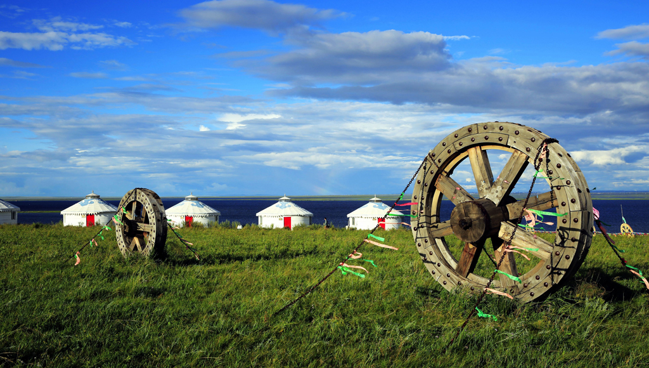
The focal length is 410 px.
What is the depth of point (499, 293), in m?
5.363
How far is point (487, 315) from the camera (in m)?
4.988
